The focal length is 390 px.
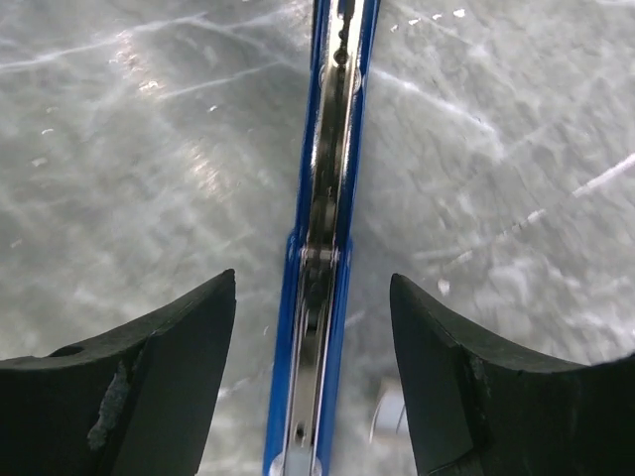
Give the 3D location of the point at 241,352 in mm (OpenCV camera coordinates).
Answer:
(-44, 62, 207)

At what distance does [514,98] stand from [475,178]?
4.0 cm

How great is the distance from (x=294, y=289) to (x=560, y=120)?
14.9 cm

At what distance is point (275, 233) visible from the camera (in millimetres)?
194

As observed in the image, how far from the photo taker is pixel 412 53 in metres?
0.18

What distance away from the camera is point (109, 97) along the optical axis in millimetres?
182

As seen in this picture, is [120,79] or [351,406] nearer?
[120,79]

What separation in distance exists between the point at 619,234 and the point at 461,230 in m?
0.08

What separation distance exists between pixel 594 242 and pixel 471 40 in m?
0.12

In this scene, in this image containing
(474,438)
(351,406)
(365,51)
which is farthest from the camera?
(351,406)

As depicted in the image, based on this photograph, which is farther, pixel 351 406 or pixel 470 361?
pixel 351 406

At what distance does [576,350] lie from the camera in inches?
8.05

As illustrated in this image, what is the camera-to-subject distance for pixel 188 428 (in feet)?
0.34

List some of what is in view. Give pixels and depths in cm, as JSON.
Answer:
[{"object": "stapler", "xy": [322, 248], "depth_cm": 18.6}]

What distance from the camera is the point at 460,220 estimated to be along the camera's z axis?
192 mm

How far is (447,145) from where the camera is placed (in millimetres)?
185

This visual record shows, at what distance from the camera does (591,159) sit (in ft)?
0.61

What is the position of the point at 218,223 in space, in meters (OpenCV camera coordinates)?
(-0.052, -0.006, 0.193)
